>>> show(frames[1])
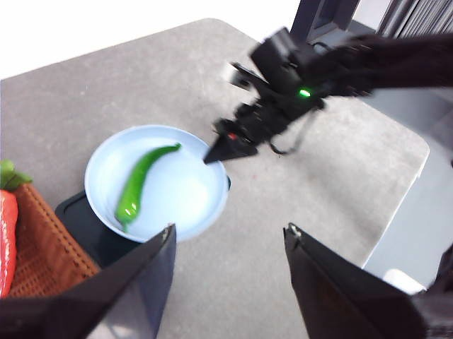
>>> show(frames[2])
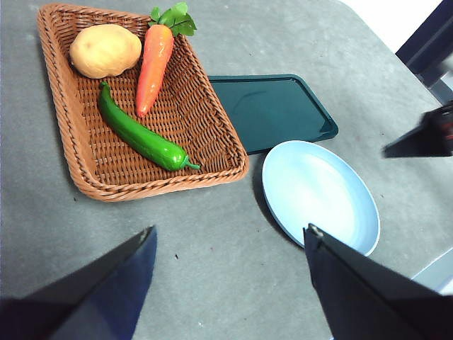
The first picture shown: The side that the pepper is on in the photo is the left.
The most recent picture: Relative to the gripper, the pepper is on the left.
